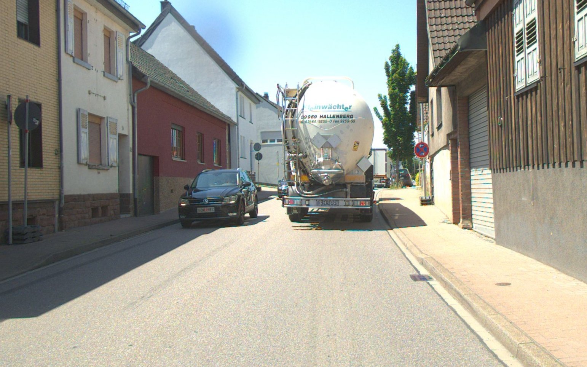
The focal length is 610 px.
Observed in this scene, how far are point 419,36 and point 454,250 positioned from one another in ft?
43.6

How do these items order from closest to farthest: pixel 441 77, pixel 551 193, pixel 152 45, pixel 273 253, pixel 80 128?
pixel 551 193 → pixel 273 253 → pixel 441 77 → pixel 80 128 → pixel 152 45

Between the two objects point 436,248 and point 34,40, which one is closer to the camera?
point 436,248

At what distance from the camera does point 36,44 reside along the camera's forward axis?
14669 millimetres

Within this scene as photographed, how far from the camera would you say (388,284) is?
26.7 feet

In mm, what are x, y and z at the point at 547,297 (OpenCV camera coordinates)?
(2715, 1164, 6489)

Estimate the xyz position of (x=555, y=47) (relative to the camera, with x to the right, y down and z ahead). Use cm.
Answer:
(342, -168, 782)

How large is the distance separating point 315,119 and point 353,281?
7.72m

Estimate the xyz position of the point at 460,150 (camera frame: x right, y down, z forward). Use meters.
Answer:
(4.18, -0.78, 15.16)

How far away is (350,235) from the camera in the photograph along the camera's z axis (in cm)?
1449

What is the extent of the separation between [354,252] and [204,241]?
151 inches

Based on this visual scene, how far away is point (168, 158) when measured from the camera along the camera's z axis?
1007 inches

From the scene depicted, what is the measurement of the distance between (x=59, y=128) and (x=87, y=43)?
331 centimetres

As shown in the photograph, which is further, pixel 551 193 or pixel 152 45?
pixel 152 45

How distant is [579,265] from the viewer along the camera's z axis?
7.37 metres

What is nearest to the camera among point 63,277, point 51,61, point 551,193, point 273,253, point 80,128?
point 551,193

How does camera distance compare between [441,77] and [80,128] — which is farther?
[80,128]

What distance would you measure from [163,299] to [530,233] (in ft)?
18.2

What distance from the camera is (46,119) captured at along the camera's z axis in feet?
49.3

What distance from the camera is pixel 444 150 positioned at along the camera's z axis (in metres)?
18.2

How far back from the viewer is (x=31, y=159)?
14783mm

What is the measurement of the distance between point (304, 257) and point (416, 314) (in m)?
4.46

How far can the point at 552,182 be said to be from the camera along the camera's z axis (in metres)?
8.16
